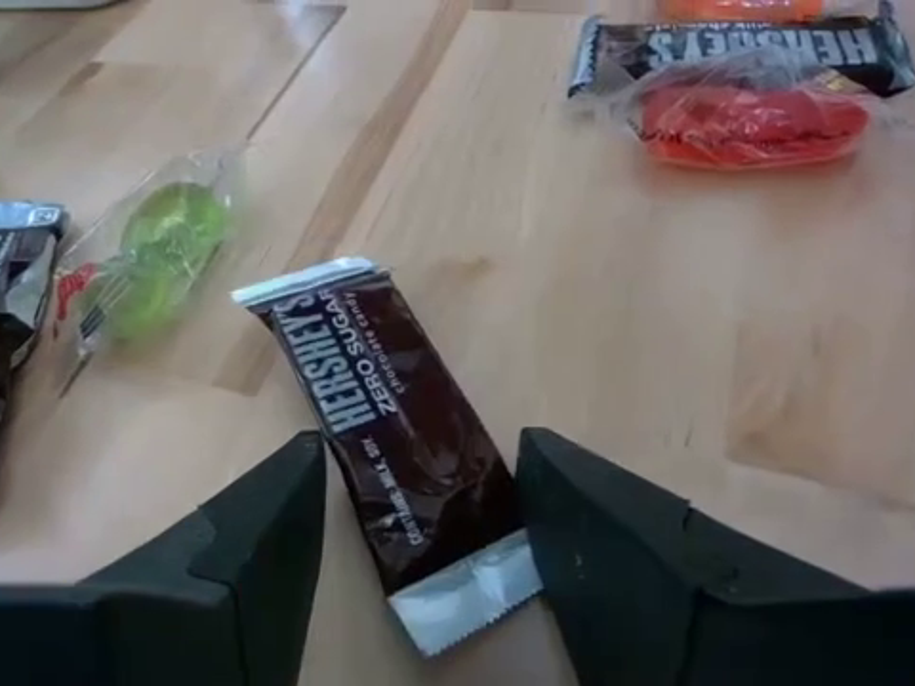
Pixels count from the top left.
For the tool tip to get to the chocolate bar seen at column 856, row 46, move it 102 mm right, 73 mm up and 60 mm forward.
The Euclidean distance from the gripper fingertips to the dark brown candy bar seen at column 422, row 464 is 8 mm.
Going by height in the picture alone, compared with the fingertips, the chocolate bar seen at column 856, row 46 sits higher.
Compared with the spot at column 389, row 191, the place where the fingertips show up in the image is lower.
